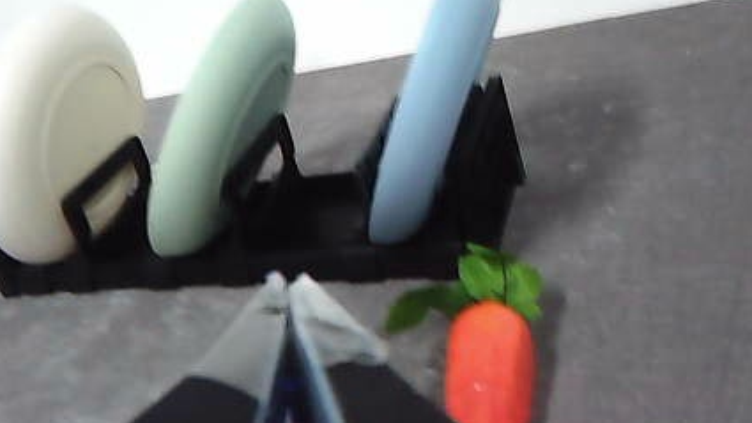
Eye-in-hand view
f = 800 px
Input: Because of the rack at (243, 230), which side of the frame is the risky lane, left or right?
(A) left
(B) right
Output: (A) left
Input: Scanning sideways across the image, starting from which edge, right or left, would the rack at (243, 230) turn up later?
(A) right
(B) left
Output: (A) right
